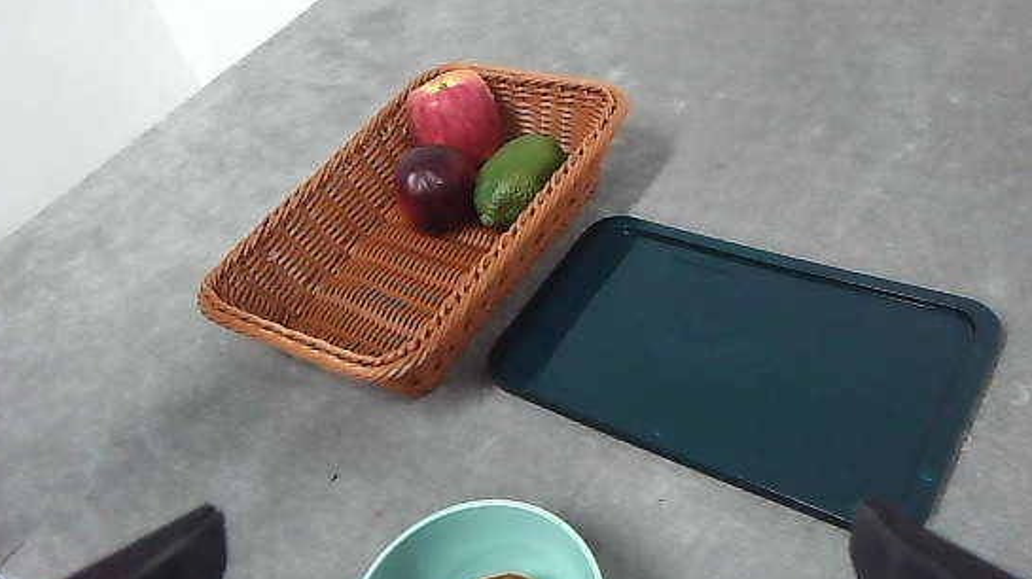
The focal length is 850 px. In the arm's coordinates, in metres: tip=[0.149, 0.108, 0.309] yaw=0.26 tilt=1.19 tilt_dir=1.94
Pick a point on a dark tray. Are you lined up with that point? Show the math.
Dark tray: pixel (818, 385)
Spot straight below the gripper: below the picture
Error right in the picture ≈ 0.088 m
Error up in the picture ≈ 0.255 m
Picture right, in the arm's axes = (cos(yaw), sin(yaw)) = (cos(0.26), sin(0.26)) = (0.966, 0.257)
Picture up, in the arm's axes = (-sin(yaw), cos(yaw)) = (-0.257, 0.966)
Move = error right × picture right + error up × picture up = 0.088 × (0.966, 0.257) + 0.255 × (-0.257, 0.966) = (0.019, 0.269) m
Target = tip + move = (0.149, 0.108) + (0.019, 0.269) = (0.168, 0.377) m
Length of the move = √(0.019² + 0.269²) = 0.270 m
Lined up (within 0.02 m)? 0.270 ≥ 0.02, so no
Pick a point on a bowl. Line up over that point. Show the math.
Bowl: pixel (466, 543)
Spot straight below the gripper: below the picture
Error right in the picture ≈ -0.105 m
Error up in the picture ≈ 0.166 m
Picture right, in the arm's axes = (cos(yaw), sin(yaw)) = (cos(0.26), sin(0.26)) = (0.966, 0.257)
Picture up, in the arm's axes = (-sin(yaw), cos(yaw)) = (-0.257, 0.966)
Move = error right × picture right + error up × picture up = -0.105 × (0.966, 0.257) + 0.166 × (-0.257, 0.966) = (-0.144, 0.133) m
Target = tip + move = (0.149, 0.108) + (-0.144, 0.133) = (0.005, 0.241) m
Length of the move = √((-0.144)² + 0.133²) = 0.196 m
Lined up before moving (within 0.02 m)? 0.196 ≥ 0.02, so no
